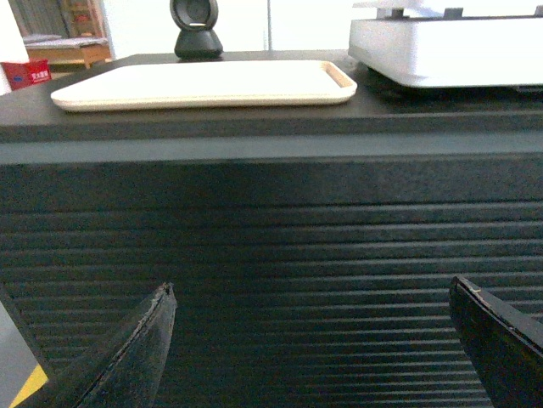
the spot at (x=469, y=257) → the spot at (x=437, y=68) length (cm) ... 19.5
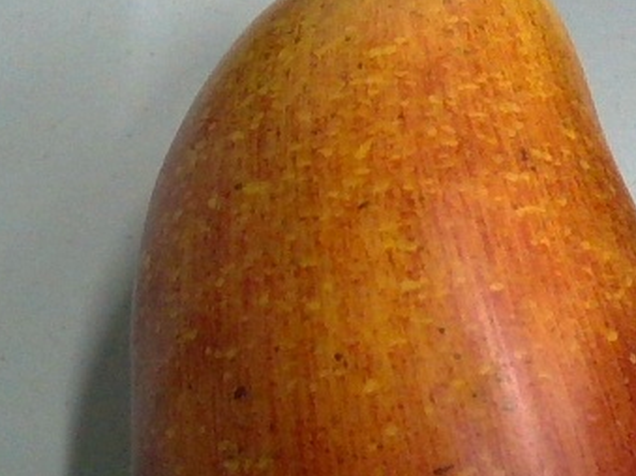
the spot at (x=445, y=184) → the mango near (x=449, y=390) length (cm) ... 1.8
